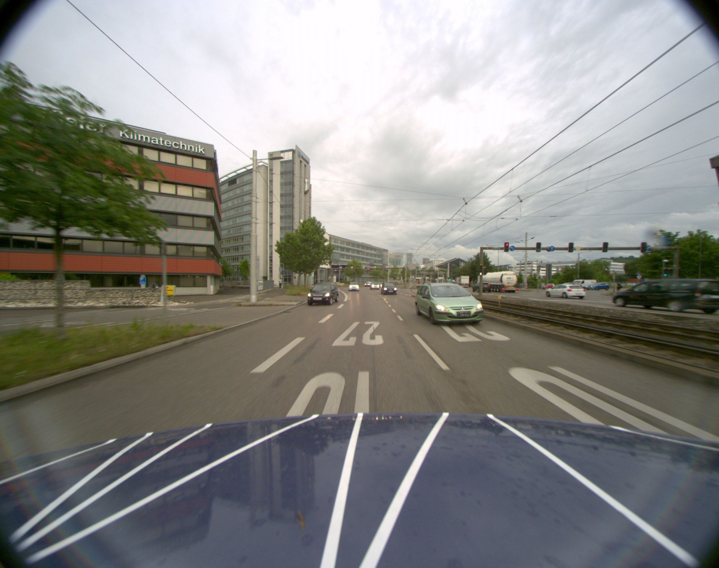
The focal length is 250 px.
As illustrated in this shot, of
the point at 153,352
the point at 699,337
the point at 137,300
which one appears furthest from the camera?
the point at 137,300

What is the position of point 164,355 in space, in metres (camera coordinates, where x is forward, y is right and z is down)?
(6.43, -5.01, 1.74)

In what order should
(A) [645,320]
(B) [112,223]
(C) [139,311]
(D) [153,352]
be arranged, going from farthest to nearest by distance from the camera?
(C) [139,311] > (A) [645,320] > (D) [153,352] > (B) [112,223]

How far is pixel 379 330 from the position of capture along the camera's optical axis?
355 inches

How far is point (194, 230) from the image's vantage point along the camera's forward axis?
3383 cm

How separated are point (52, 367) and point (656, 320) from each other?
18912 mm

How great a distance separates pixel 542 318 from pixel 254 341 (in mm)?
13355

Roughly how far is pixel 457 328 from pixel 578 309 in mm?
10158

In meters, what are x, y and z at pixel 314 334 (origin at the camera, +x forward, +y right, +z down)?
(8.61, -1.58, 1.64)

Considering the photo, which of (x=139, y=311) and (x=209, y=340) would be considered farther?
(x=139, y=311)

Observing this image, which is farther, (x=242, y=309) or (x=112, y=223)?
(x=242, y=309)

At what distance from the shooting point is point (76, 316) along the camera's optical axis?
11.2 meters

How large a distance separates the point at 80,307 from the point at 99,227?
40.2ft

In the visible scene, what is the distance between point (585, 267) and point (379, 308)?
8277 centimetres

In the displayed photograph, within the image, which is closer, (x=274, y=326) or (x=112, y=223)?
(x=112, y=223)

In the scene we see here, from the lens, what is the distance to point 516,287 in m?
37.8

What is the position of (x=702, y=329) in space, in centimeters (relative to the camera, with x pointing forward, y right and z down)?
(851, 1151, 144)

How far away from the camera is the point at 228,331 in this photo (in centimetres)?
931

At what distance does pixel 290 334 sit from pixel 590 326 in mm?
11694

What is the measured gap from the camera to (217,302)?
64.3ft

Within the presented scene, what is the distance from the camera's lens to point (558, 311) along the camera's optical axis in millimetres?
14832

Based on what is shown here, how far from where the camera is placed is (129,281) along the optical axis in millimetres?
33856

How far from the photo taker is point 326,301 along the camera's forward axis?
60.6 feet
